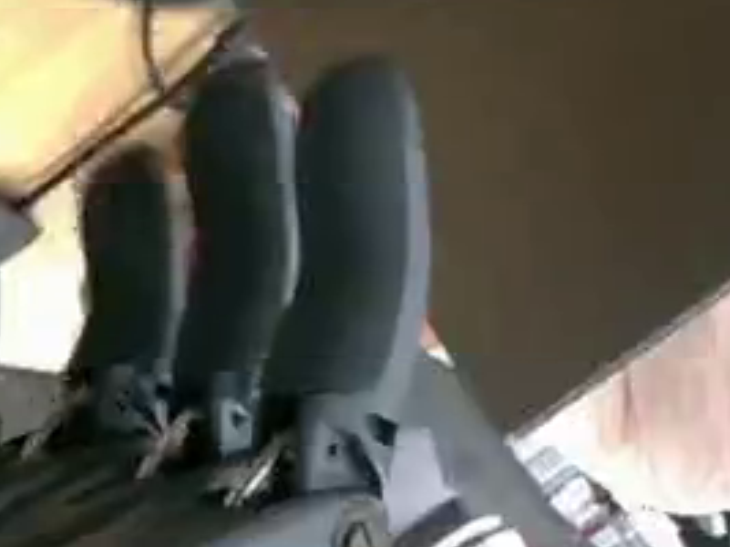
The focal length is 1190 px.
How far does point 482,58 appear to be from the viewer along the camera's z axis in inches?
16.52

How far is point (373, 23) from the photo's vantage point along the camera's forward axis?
45.2 cm

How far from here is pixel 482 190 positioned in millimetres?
398

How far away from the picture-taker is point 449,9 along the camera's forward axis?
0.436 metres

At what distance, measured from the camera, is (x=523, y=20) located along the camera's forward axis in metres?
0.417

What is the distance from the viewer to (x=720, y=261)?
34.8 centimetres
